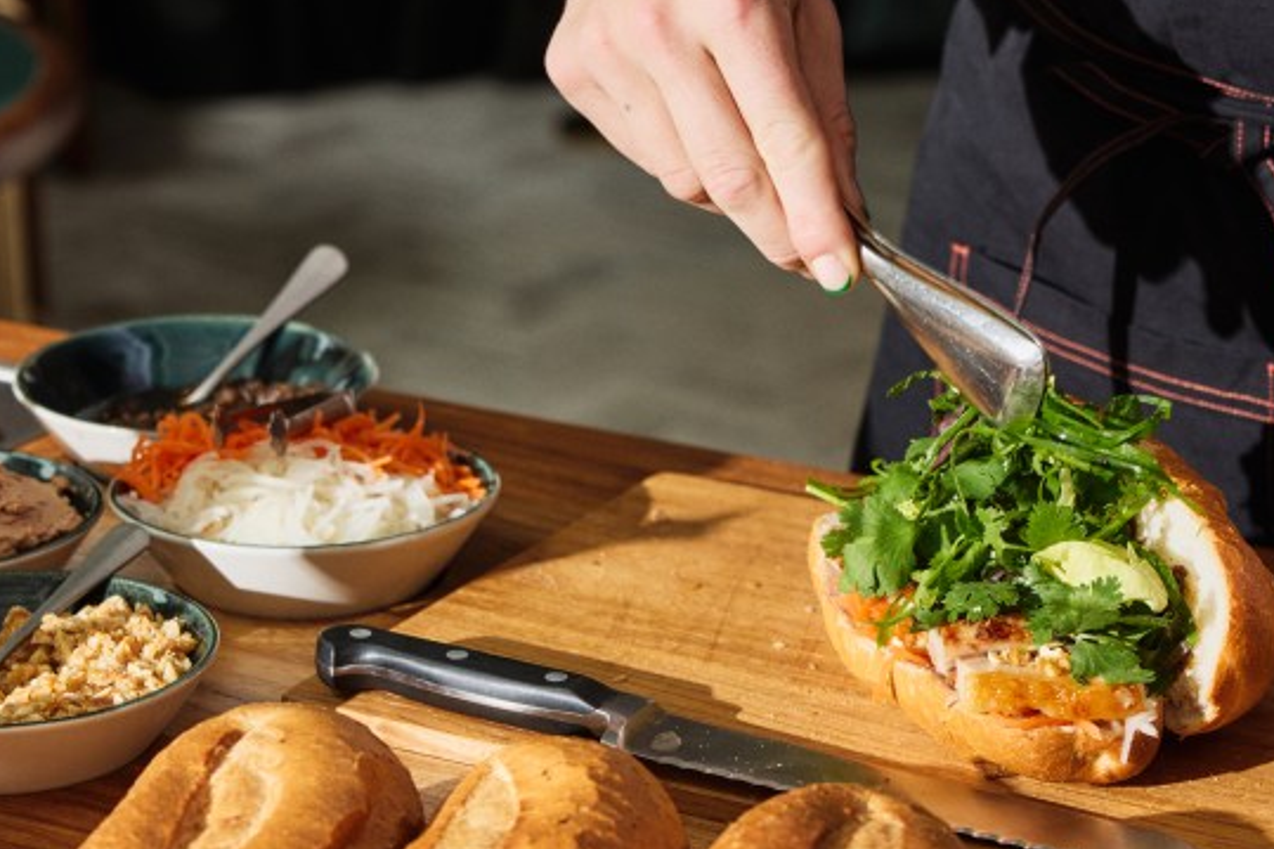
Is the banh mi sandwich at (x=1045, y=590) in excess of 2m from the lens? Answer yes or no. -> no
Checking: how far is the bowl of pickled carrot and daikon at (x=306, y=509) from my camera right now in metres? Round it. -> 1.3m
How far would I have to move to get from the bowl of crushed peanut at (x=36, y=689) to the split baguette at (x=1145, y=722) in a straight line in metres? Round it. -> 0.4m
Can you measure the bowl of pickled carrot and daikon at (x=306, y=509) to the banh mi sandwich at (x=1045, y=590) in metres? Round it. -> 0.3m
